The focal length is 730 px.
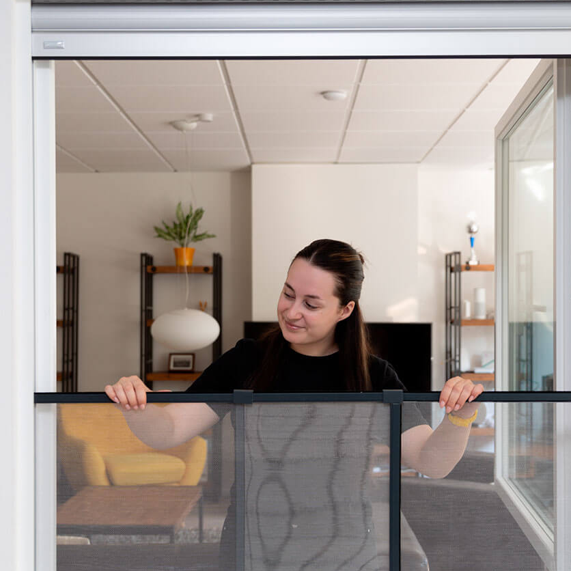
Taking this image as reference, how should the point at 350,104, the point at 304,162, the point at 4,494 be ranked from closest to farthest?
the point at 4,494 → the point at 350,104 → the point at 304,162

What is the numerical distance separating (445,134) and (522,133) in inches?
93.7

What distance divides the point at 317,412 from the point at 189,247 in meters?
3.98

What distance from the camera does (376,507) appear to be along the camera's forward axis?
4.19 ft

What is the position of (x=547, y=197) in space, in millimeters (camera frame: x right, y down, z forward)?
(653, -220, 1817)

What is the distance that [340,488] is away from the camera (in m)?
1.28

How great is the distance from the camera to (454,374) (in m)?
5.02

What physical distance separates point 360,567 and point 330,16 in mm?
976

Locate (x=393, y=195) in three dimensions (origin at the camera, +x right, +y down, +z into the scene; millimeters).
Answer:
(750, -620, 5061)

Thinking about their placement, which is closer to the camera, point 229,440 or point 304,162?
point 229,440

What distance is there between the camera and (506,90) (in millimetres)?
3420

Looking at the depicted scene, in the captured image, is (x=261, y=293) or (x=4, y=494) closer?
(x=4, y=494)

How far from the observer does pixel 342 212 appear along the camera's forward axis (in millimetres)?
5070

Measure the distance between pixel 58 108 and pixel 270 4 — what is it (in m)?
2.63

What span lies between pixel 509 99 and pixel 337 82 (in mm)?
897

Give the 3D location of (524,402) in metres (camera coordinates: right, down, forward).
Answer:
(0.42, 0.21, 1.27)

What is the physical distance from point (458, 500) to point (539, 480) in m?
0.17

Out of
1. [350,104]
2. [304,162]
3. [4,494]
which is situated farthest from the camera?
[304,162]

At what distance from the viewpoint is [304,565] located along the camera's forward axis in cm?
129

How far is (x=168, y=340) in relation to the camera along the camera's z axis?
13.9 feet

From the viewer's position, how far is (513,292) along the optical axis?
2.09m

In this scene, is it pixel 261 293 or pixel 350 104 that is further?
pixel 261 293

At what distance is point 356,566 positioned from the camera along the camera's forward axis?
1.28 meters
